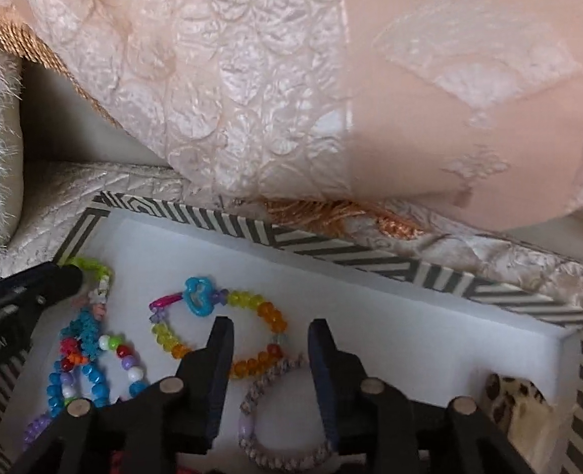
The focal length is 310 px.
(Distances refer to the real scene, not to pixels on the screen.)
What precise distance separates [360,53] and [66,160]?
0.438 meters

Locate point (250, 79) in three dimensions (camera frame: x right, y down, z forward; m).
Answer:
(-0.018, -0.073, 0.129)

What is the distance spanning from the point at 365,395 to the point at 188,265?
14.4 centimetres

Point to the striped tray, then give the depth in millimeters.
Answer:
(387, 268), 138 millimeters

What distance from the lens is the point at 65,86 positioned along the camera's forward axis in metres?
0.231

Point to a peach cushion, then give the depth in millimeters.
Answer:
(331, 78), 110 millimeters

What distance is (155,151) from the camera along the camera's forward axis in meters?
0.144

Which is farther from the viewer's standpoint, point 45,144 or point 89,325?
point 45,144

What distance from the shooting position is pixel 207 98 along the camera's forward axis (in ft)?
0.443

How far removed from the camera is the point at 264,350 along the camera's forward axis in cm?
15.0

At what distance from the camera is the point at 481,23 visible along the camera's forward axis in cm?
7.1

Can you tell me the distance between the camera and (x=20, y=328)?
3.52 inches

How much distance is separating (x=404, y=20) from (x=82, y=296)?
0.250 m

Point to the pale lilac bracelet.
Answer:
[276,407]

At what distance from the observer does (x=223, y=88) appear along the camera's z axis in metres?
0.135

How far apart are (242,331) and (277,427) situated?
2.14 inches

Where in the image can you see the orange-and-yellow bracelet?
(240, 331)

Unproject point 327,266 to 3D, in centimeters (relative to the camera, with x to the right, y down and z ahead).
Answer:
(1.8, 1.5, 15.8)

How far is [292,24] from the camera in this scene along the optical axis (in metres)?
0.110

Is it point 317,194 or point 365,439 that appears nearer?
point 365,439

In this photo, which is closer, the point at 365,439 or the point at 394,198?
the point at 365,439
